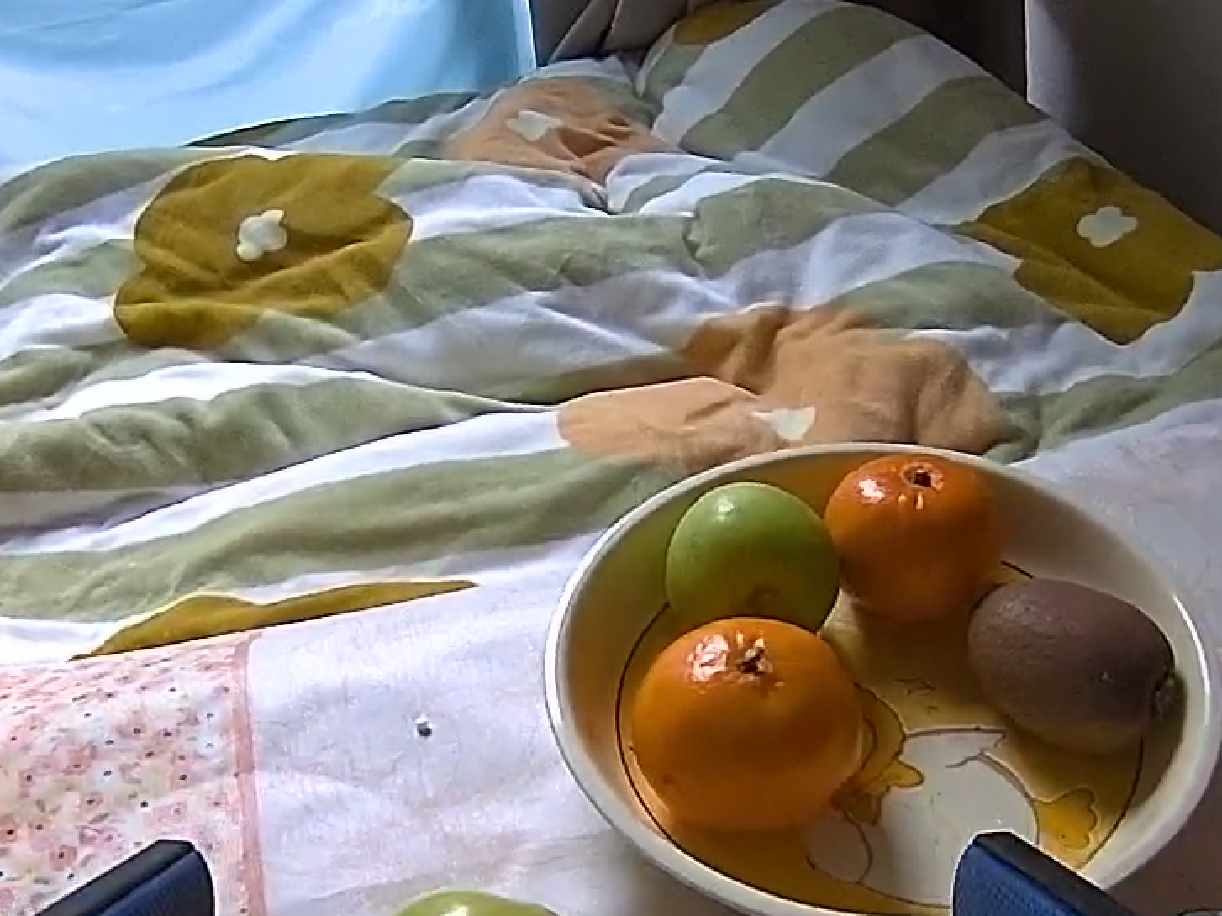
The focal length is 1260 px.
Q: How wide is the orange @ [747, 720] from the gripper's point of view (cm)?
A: 6.3 cm
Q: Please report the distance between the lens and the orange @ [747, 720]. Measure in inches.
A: 12.5 in
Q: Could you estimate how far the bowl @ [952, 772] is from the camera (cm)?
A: 35.4 cm
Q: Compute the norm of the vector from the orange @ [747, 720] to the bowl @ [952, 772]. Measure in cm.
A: 7.9 cm
